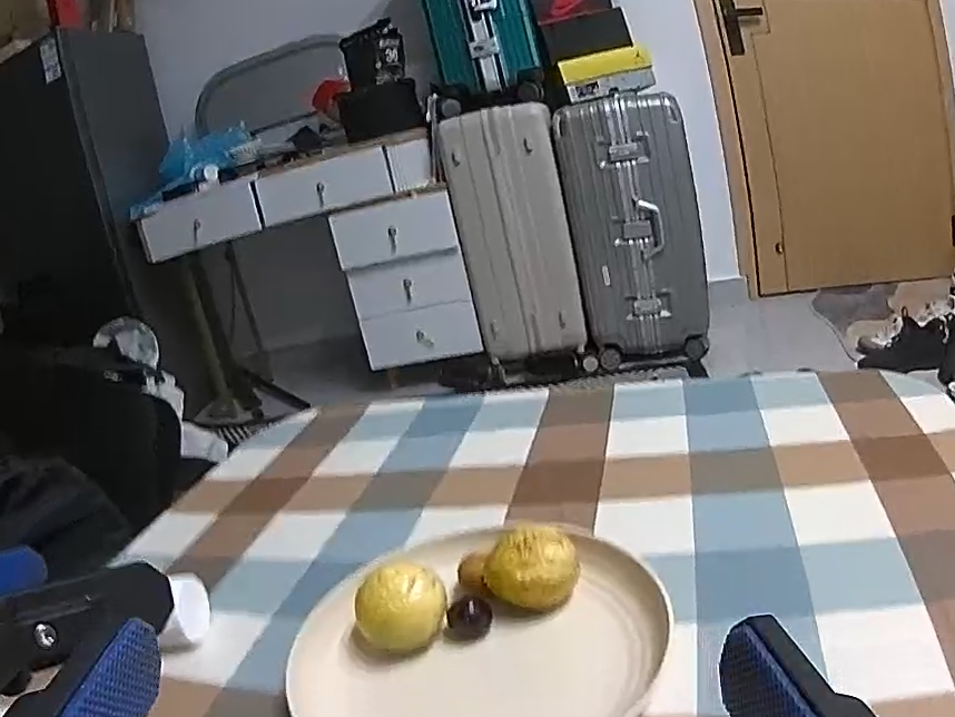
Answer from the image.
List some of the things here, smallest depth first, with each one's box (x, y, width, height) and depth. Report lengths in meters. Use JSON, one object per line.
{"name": "yellow fruit", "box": [354, 561, 93, 93], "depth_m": 0.345}
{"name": "yellow fruit", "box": [485, 526, 95, 85], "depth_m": 0.354}
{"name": "dark purple grape", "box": [445, 596, 48, 48], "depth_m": 0.356}
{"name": "yellow fruit", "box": [457, 550, 32, 46], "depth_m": 0.386}
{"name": "gray suitcase", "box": [555, 92, 154, 274], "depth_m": 1.615}
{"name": "gray suitcase", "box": [436, 102, 151, 259], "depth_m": 1.696}

